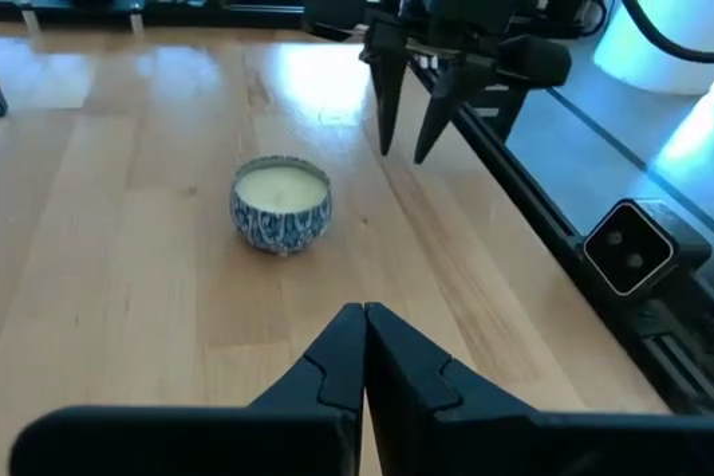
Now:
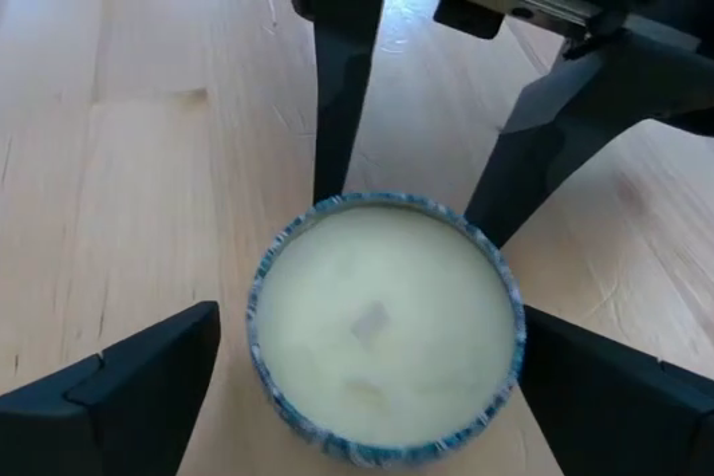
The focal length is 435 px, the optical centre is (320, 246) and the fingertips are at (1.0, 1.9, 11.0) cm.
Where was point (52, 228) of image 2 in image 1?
[98, 253]
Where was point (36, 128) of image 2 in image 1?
[90, 201]
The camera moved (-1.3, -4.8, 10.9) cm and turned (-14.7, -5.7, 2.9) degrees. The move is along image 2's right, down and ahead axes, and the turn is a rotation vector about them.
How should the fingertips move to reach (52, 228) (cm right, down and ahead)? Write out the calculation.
Match in image 1: (98, 253)
Lens distortion: small
Without the rotation = (98, 253) rotated by (14.7, 5.7, -2.9) degrees = (143, 152)
Shift in x = 143 - 52 = 91 px
Pixels from centre = 143 - 320 = -177 px
Depth = (focal length × move right - pixels from centre × move ahead) / shift = (435 × (-1.3) - (-177) × 10.9) / 91 = (-565.5 - (-1929.3)) / 91 = 1363.8 / 91 = 15.0 cm
Right of the camera = (x - centre x) × depth / focal length = (52 - 320) × 15.0 / 435 = -9.2 cm
Down from the camera = (y - centre y) × depth / focal length = (228 - 246) × 15.0 / 435 = -0.6 cm
Offset = (right, down, depth) - fingertips = (-9.2, -0.6, 15.0) - (1.0, 1.9, 11.0) = (-10.2, -2.5, 4.0) cm
Would the fingertips close on that exact spot? no
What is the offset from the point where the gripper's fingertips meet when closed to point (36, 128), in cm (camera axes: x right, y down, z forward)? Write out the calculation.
Match in image 1: (90, 201)
Lens distortion: small
Without the rotation = (90, 201) rotated by (14.7, 5.7, -2.9) degrees = (127, 99)
Shift in x = 127 - 36 = 91 px
Pixels from centre = 127 - 320 = -193 px
Depth = (focal length × move right - pixels from centre × move ahead) / shift = (435 × (-1.3) - (-193) × 10.9) / 91 = (-565.5 - (-2103.7)) / 91 = 1538.2 / 91 = 16.9 cm
Right of the camera = (x - centre x) × depth / focal length = (36 - 320) × 16.9 / 435 = -11.0 cm
Down from the camera = (y - centre y) × depth / focal length = (128 - 246) × 16.9 / 435 = -4.6 cm
Offset = (right, down, depth) - fingertips = (-11.0, -4.6, 16.9) - (1.0, 1.9, 11.0) = (-12.0, -6.5, 5.9) cm
Would the fingertips close on that exact spot? no
